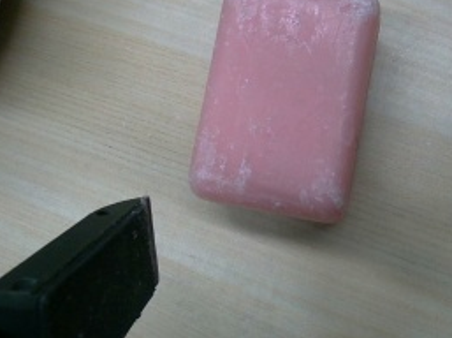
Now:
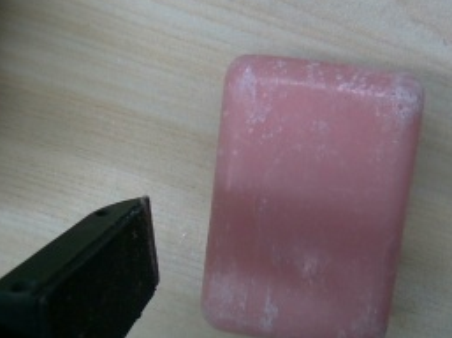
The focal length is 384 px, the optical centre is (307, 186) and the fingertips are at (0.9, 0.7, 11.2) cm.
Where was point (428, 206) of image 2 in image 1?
[390, 121]
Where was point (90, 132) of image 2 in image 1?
[118, 60]
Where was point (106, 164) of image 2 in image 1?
[127, 85]
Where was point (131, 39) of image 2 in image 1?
out of view
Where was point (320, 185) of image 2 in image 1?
[292, 68]
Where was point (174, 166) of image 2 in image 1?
[182, 87]
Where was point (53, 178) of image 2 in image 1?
[83, 96]
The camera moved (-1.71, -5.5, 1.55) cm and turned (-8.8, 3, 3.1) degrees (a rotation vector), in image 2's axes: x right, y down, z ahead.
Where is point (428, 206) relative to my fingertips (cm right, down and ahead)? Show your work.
Same point in image 1: (390, 121)
Lens distortion: small
Without the rotation = (390, 121) rotated by (8.8, -3, -3.1) degrees = (367, 55)
Shift in y = 55 - 206 = -151 px
Pixels from centre = 55 - 186 = -131 px
Depth = (focal length * move down - pixels from centre * move ahead) / shift = (384 * (-5.5) - (-131) * 1.55) / (-151) = (-2112 - (-203.05)) / (-151) = -1908.95 / (-151) = 12.6 cm
Right of the camera = (x - centre x) * depth / focal length = (428 - 307) * 12.6 / 384 = 4.0 cm
Down from the camera = (y - centre y) * depth / focal length = (206 - 186) * 12.6 / 384 = 0.7 cm
Offset = (right, down, depth) - fingertips = (4.0, 0.7, 12.6) - (0.9, 0.7, 11.2) = (3.1, 0.0, 1.4) cm
Between the fingers? maybe
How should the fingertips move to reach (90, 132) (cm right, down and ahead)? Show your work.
Same point in image 1: (118, 60)
Lens distortion: small
Without the rotation = (118, 60) rotated by (8.8, -3, -3.1) degrees = (70, -2)
Shift in y = -2 - 132 = -134 px
Pixels from centre = -2 - 186 = -188 px
Depth = (focal length * move down - pixels from centre * move ahead) / shift = (384 * (-5.5) - (-188) * 1.55) / (-134) = (-2112 - (-291.4)) / (-134) = -1820.6 / (-134) = 13.6 cm
Right of the camera = (x - centre x) * depth / focal length = (90 - 307) * 13.6 / 384 = -7.7 cm
Down from the camera = (y - centre y) * depth / focal length = (132 - 186) * 13.6 / 384 = -1.9 cm
Offset = (right, down, depth) - fingertips = (-7.7, -1.9, 13.6) - (0.9, 0.7, 11.2) = (-8.6, -2.6, 2.4) cm
Between the fingers? no
